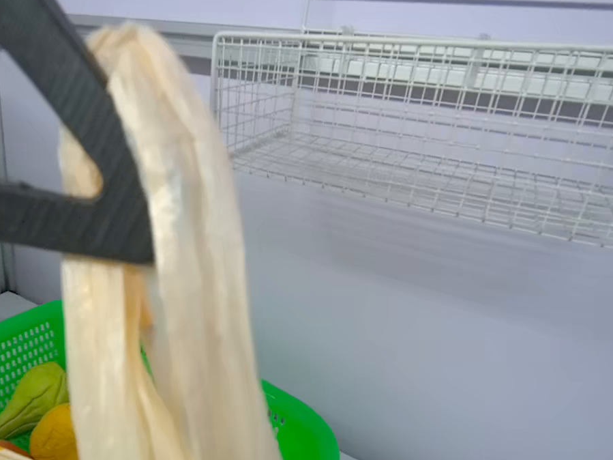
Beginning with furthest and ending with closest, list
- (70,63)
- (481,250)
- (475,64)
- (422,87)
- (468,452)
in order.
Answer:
(468,452) → (481,250) → (422,87) → (475,64) → (70,63)

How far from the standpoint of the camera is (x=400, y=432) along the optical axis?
52.0 centimetres

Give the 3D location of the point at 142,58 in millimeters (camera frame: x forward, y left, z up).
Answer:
(74, 27, 26)

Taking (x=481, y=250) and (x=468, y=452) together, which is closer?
(x=481, y=250)

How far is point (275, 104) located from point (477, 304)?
0.850 ft

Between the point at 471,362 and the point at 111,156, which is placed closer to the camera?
the point at 111,156

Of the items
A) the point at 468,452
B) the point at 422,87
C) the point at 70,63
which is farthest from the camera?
the point at 468,452

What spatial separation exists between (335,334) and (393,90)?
0.237 metres

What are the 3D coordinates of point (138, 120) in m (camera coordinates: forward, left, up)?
(0.071, 0.027, 0.016)

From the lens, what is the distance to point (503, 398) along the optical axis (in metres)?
0.480

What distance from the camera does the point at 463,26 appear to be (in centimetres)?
41.8

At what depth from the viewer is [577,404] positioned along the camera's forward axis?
0.461 metres

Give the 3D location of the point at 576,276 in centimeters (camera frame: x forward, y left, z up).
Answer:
(44.2, -21.2, -3.9)

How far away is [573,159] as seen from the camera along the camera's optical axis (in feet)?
1.378

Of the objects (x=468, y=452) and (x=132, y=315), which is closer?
(x=132, y=315)

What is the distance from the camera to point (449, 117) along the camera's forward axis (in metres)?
0.433

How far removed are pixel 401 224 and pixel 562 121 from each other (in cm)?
13.7

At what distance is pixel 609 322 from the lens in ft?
1.448

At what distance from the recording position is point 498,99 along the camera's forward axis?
41.3 cm

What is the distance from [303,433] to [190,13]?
1.341 feet

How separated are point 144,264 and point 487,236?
1.375ft

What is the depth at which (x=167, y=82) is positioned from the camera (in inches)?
2.93

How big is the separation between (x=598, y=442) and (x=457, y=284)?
17.2cm
